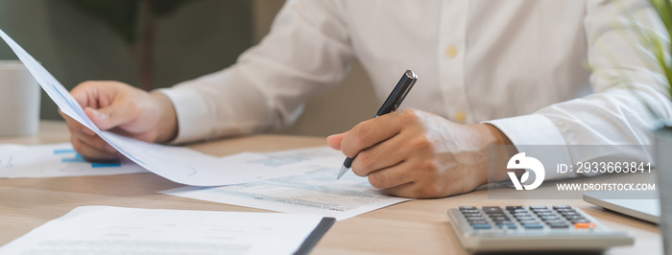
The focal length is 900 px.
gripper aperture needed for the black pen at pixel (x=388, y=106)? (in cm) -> ~1.3cm.
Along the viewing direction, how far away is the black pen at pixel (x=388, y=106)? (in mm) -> ~915mm.
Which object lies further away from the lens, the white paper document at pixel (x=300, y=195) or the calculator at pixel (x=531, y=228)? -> The white paper document.
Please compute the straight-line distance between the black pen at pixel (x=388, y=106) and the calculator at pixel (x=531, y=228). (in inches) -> ~10.0in.
